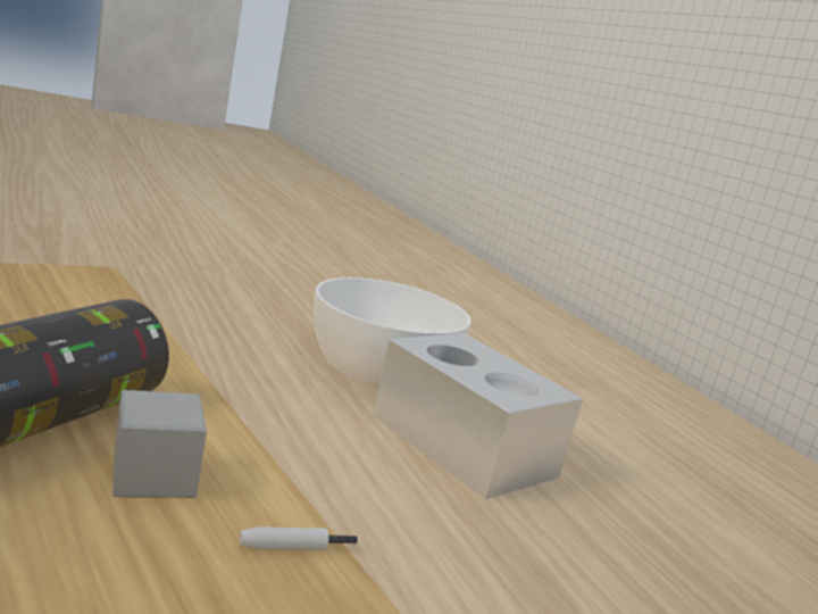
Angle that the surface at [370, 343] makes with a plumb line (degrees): 8 deg
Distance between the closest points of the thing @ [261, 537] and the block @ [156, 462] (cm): 3.5 cm
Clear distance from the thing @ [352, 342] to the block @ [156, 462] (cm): 14.5 cm
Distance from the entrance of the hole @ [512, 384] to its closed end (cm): 0.4 cm
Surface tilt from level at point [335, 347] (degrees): 71 deg
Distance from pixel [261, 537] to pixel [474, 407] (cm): 13.6 cm
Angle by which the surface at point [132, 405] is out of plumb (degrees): 90 deg
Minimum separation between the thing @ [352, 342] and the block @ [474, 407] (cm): 1.2 cm
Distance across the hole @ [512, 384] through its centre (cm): 3.1 cm
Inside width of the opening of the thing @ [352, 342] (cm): 10.5 cm
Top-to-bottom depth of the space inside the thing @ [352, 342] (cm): 4.1 cm
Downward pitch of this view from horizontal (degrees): 16 deg
